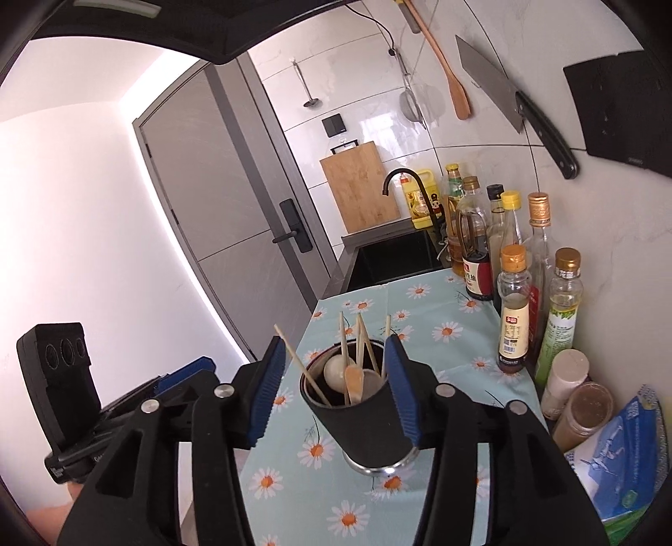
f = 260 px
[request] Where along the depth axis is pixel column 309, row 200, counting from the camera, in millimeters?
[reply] 1165 millimeters.
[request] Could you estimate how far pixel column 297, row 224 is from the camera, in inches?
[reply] 48.4 inches.
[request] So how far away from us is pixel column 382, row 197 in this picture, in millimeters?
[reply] 1061 millimeters.
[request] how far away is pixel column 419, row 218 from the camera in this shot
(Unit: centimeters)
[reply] 102.3 centimeters.
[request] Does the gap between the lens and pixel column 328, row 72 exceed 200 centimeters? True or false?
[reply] False.
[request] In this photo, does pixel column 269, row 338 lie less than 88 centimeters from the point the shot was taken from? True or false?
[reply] False.
